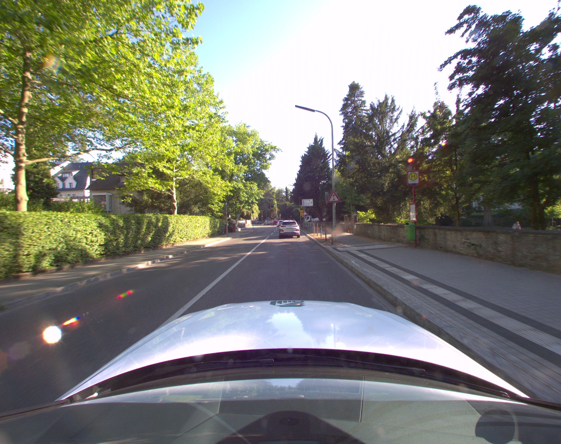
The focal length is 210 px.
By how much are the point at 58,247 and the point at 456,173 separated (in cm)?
1448

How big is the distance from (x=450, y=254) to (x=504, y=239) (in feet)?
5.09

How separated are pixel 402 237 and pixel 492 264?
187 inches

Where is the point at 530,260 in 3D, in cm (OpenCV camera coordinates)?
(547, 87, 467)

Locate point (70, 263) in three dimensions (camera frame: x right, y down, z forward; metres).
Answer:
(-7.49, 1.47, 7.36)

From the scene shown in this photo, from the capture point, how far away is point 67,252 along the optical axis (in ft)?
23.6

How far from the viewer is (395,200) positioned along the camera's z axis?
12743 mm

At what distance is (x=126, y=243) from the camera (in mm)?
9846

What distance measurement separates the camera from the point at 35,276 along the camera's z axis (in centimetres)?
625

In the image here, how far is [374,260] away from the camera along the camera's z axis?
262 inches

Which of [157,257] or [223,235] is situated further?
[223,235]

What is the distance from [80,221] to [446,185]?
16.3 metres

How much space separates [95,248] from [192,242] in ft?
24.1

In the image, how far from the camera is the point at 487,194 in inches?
289

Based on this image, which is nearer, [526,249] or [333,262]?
[526,249]

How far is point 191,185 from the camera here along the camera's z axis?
22.5 meters

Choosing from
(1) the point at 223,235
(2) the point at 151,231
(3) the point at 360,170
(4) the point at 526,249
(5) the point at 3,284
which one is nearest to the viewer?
(4) the point at 526,249

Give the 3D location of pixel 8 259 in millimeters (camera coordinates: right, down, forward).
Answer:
(-7507, 1043, 5706)

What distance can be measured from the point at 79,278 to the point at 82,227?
260cm

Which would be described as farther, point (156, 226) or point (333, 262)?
point (156, 226)

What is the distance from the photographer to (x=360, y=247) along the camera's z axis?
9.62 metres

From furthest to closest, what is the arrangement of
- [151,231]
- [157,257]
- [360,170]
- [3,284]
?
1. [360,170]
2. [151,231]
3. [157,257]
4. [3,284]

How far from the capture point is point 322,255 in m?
8.88
